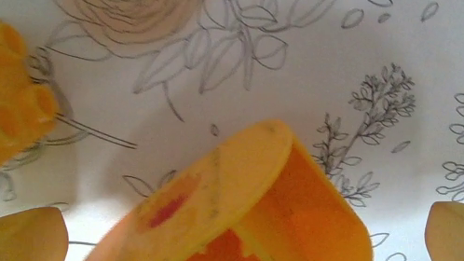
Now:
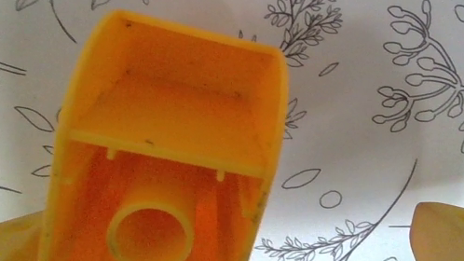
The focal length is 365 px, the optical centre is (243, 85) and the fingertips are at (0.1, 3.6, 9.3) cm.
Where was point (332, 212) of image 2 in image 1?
out of view
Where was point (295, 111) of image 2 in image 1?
[370, 182]
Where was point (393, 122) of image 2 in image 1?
[455, 193]
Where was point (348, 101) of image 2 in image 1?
[416, 174]
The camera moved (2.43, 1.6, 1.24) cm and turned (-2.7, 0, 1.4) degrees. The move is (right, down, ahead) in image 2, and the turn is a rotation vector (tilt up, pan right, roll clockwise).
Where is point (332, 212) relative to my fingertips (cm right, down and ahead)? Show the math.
Match in image 1: out of view, so can't triangulate
Estimated depth ≈ 10.4 cm
Right of the camera = (x - centre x) · depth / focal length = (332 - 243) · 10.4 / 365 = 2.5 cm
Down from the camera = (y - centre y) · depth / focal length = (212 - 85) · 10.4 / 365 = 3.6 cm
From the fingertips = (right, down, depth) - fingertips = (2.5, 3.6, 10.4) - (0.1, 3.6, 9.3) = (2.4, 0.0, 1.1) cm
Would the fingertips close on that exact spot? maybe
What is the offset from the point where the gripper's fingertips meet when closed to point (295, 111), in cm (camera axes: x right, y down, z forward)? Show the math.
Match in image 1: (370, 182)
Lens distortion: small
Corrected for the turn = (370, 182) rotated by (2.7, 0, -1.4) degrees = (371, 161)
Disparity in x = 371 - 295 = 76 px
Pixels from centre = 371 - 243 = 128 px
Depth = (focal length · move right - pixels from centre · move ahead) / disparity = (365 · 2.43 - 128 · 1.24) / 76 = (886.95 - 158.72) / 76 = 728.23 / 76 = 9.6 cm
Right of the camera = (x - centre x) · depth / focal length = (295 - 243) · 9.6 / 365 = 1.4 cm
Down from the camera = (y - centre y) · depth / focal length = (111 - 85) · 9.6 / 365 = 0.7 cm
From the fingertips = (right, down, depth) - fingertips = (1.4, 0.7, 9.6) - (0.1, 3.6, 9.3) = (1.3, -2.9, 0.3) cm
Would the fingertips close on that exact spot? no
